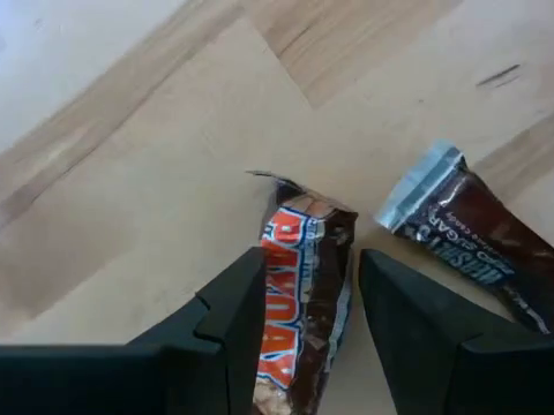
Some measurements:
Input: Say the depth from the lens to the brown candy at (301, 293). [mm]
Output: Approx. 108 millimeters.
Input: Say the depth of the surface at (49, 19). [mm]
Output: Approx. 137 millimeters.
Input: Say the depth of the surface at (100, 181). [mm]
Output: Approx. 141 millimeters.
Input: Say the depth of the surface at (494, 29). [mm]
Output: Approx. 111 millimeters.
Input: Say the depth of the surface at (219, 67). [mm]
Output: Approx. 128 millimeters.
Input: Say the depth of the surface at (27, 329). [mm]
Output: Approx. 154 millimeters.
